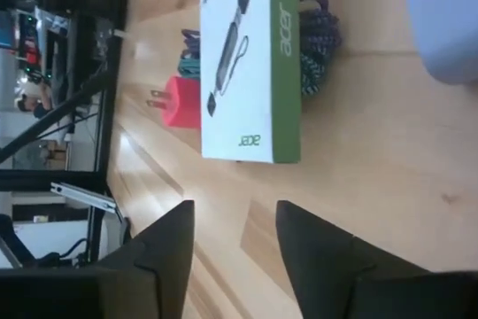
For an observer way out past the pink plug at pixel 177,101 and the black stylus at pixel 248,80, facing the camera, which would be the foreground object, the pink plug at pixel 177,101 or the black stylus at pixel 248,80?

the pink plug

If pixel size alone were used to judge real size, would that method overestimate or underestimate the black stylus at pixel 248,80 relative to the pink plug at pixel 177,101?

overestimate

